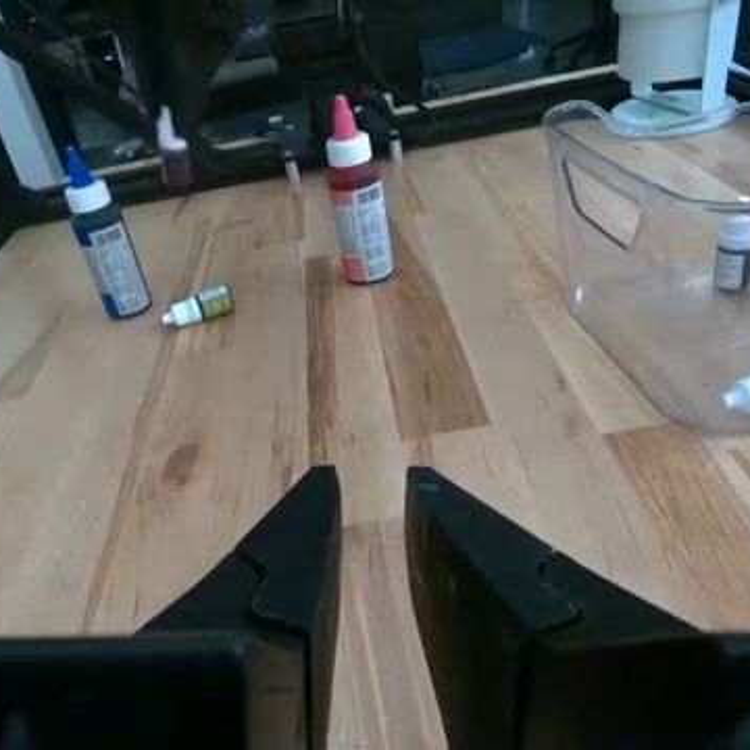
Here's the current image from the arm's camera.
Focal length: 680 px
1. If I poke the right side of the blue-capped bottle at (109, 248), as seen in the image, does it move closer to the red bottle at (359, 201)?
no
2. Suppose this photo were printed on window glass so it reads correctly from indoors. Seen from indoors, is the blue-capped bottle at (109, 248) to the left or right of the red bottle at (359, 201)?
left
3. To slide the bin at (678, 313) to the nearest side edge of the photo, which way should it move, right or left?
right
